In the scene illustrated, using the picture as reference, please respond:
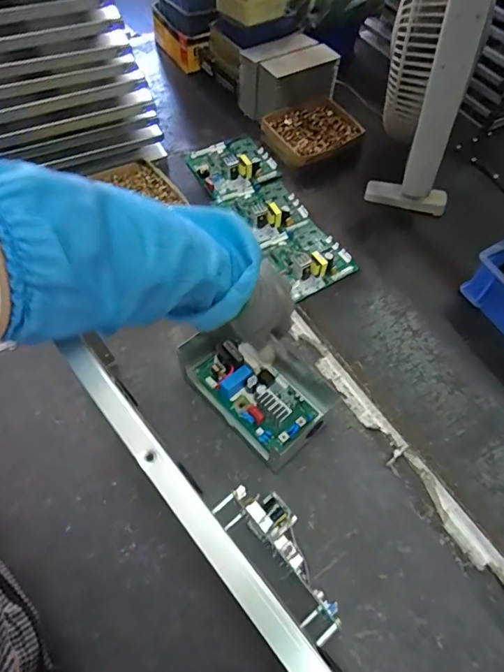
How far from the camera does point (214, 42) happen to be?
3.213 ft

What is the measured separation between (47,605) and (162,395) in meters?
0.27

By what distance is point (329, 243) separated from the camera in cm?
77.4

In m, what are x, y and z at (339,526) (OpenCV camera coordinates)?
(0.105, 0.228, 0.530)

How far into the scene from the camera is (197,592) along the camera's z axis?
48.8 centimetres

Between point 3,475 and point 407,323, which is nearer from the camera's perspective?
point 3,475

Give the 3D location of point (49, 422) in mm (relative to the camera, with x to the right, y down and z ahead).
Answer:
(-264, 112, 576)

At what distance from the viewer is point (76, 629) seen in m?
0.46

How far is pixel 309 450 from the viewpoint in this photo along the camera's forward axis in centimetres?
57.2

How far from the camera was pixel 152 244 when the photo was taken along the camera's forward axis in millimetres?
321

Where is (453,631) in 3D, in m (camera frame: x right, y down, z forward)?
(0.220, 0.322, 0.483)

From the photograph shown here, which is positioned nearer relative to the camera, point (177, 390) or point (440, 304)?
point (177, 390)

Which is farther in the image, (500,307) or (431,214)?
(431,214)

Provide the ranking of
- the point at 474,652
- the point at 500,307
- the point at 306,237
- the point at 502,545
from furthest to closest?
the point at 306,237 → the point at 500,307 → the point at 502,545 → the point at 474,652

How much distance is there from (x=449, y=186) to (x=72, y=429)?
2.635 feet

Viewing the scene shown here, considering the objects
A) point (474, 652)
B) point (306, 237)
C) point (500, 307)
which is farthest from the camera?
point (306, 237)

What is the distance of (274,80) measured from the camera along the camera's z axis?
881 mm

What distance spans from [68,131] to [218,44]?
417mm

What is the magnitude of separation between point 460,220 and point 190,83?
0.70 metres

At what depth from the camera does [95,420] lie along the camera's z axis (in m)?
0.58

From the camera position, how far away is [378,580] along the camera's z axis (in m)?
0.50

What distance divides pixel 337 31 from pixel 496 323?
0.82m

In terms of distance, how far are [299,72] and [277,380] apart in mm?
669
